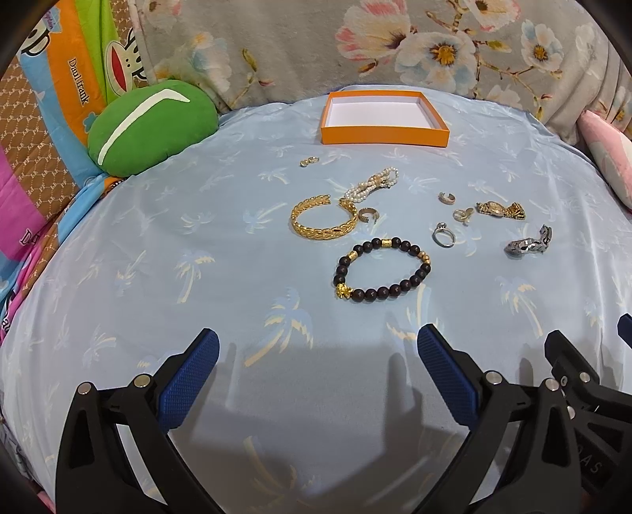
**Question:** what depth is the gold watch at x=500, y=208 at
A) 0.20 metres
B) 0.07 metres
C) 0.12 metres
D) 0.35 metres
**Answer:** A

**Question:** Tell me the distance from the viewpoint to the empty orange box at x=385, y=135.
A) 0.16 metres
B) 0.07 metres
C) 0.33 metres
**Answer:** C

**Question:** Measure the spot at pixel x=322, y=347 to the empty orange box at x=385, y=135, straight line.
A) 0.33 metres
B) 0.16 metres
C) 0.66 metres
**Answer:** A

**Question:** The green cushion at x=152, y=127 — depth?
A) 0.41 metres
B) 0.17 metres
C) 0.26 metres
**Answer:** A

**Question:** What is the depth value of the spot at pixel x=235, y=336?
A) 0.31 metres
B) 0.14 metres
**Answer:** B

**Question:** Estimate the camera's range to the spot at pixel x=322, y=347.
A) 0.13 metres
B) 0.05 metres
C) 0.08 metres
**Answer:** A

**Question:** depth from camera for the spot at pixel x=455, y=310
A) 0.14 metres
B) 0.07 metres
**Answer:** A

